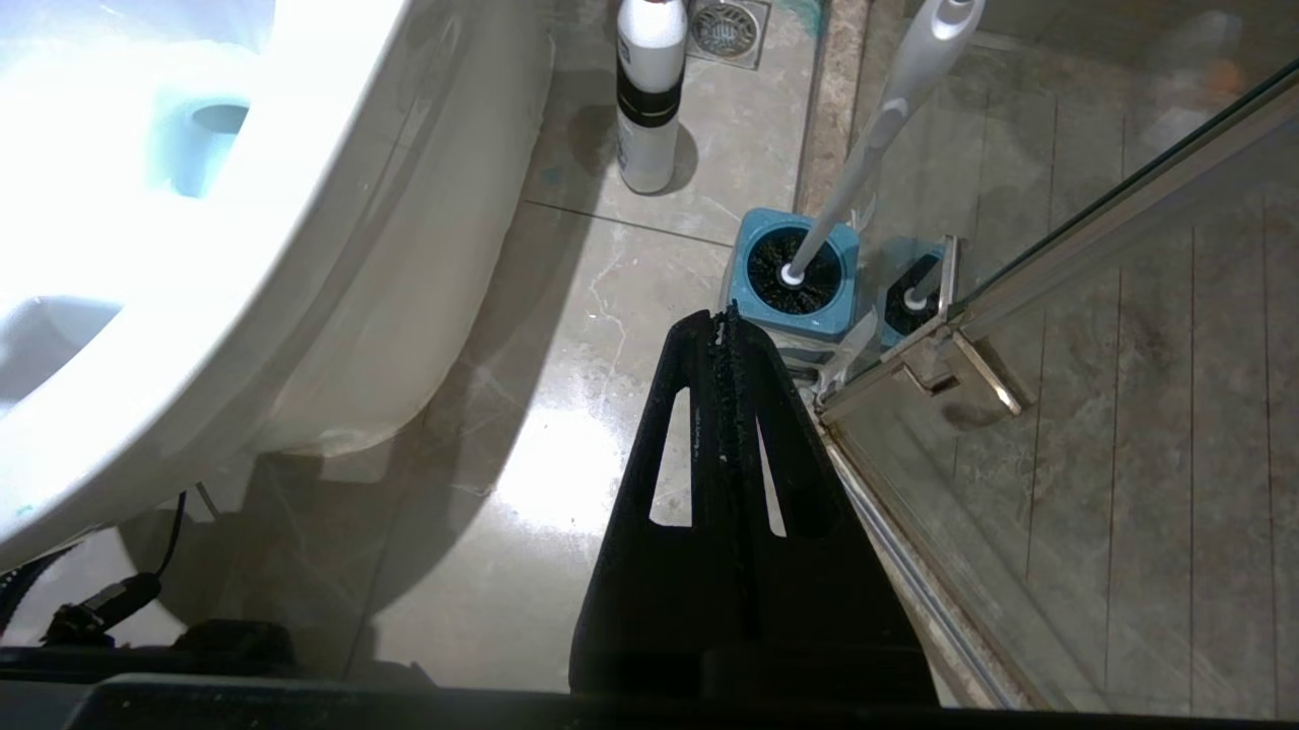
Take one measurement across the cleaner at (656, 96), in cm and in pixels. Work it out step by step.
Physical size ≈ 5.5 cm
Edges: (617, 96), (680, 96)
Size in the image = 680 - 617 = 63 px
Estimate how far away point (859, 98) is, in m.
0.702
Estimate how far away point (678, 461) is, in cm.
65.1
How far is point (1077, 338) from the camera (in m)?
0.287
